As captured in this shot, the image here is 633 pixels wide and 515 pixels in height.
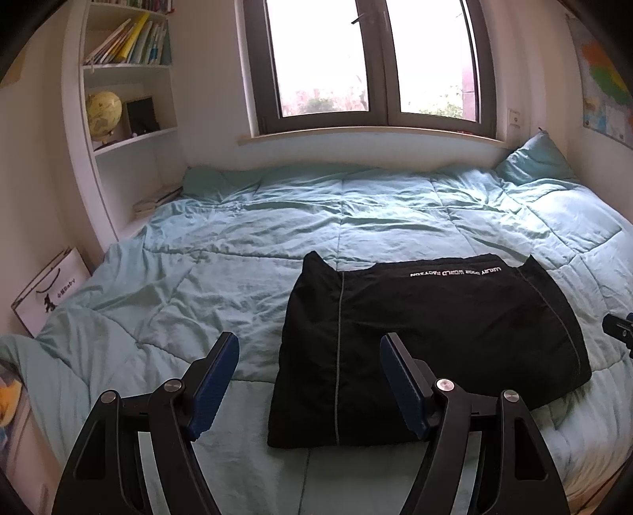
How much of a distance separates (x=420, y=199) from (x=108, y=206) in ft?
3.954

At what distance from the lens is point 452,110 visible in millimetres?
867

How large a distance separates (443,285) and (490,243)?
0.389m

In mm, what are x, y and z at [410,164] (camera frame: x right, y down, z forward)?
(436, -465, 953)

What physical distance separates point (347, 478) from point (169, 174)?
143.7cm

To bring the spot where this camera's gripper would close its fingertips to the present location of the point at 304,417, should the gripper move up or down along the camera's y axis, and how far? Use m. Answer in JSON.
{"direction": "down", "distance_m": 0.124}

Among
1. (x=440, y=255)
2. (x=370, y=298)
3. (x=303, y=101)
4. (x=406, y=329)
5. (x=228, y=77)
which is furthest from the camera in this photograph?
(x=303, y=101)

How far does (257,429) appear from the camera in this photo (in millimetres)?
257

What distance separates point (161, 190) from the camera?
3.438 ft

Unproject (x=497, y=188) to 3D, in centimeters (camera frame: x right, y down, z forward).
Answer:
(78.3, -34.3, 77.3)

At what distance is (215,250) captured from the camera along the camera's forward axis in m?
0.633

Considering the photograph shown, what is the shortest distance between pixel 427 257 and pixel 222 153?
39.97 inches

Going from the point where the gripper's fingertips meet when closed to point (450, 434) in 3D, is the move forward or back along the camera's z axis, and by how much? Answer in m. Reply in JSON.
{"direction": "back", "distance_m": 0.083}

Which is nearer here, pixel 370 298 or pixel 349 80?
pixel 370 298

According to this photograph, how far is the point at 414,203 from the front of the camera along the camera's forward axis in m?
0.772

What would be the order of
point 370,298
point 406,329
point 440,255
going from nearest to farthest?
point 406,329, point 370,298, point 440,255

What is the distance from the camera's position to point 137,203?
0.939 meters

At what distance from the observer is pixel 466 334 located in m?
0.248

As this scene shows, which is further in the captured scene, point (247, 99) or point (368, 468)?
point (247, 99)

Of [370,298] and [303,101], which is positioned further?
[303,101]

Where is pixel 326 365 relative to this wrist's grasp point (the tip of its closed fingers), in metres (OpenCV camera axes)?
(0.017, 0.075, 0.137)

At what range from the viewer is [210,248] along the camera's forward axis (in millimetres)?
645

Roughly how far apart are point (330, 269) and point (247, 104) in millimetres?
933

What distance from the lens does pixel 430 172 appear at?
0.920 m

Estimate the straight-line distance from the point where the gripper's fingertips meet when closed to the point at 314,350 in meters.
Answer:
0.168

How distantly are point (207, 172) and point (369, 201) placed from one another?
789 millimetres

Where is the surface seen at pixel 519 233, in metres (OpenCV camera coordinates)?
(0.654, -0.114, 0.561)
